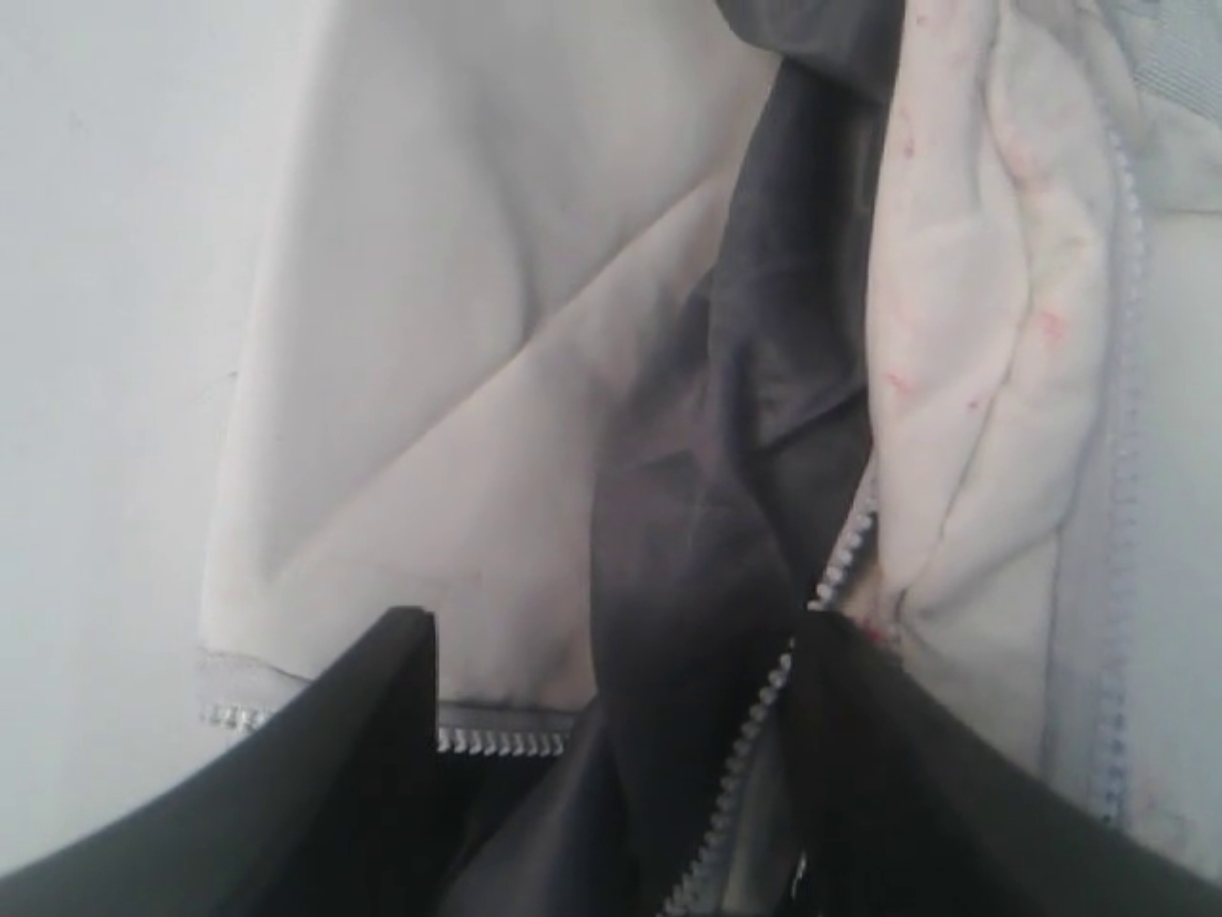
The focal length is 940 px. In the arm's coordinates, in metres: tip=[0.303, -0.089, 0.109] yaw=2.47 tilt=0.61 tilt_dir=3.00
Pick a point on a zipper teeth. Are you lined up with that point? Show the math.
Zipper teeth: pixel (697, 874)
Where the gripper would land, going straight down: (447, 572)
Gap right in the image ≈ 0.030 m
Gap up in the image ≈ -0.047 m
Image right, in the arm's axes = (cos(yaw), sin(yaw)) = (cos(2.47), sin(2.47)) = (-0.783, 0.622)
Image up, in the arm's axes = (-sin(yaw), cos(yaw)) = (-0.622, -0.783)
Move = gap right · image right + gap up · image up = 0.030 · (-0.783, 0.622) + (-0.047) · (-0.622, -0.783) = (0.006, 0.055) m
Target = tip + move = (0.303, -0.089) + (0.006, 0.055) = (0.309, -0.034) m
Length of the move = √(0.006² + 0.055²) = 0.055 m
Lined up (within 0.02 m)? 0.055 ≥ 0.02, so no
